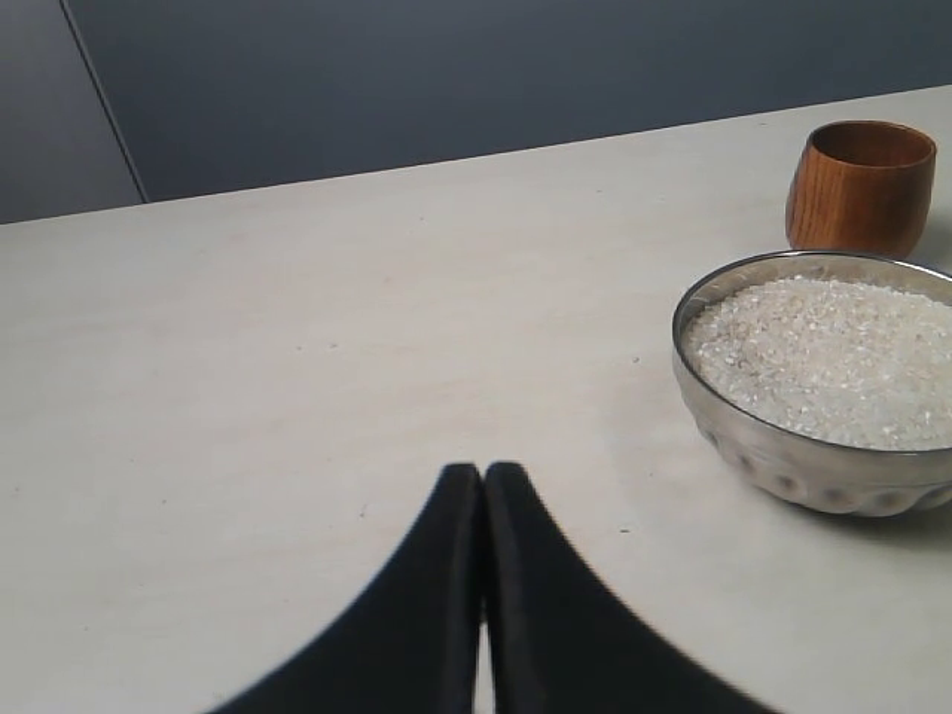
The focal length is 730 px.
how much left or right till im lined up with the steel bowl at column 835, row 446
Use a full sentence.
Answer:
Measured sideways from the fingers, the position of the steel bowl at column 835, row 446 is 12.4 centimeters to the right.
Relative to the gripper, is the wooden cup at column 862, row 188 on the left? True or false?
Answer:
false
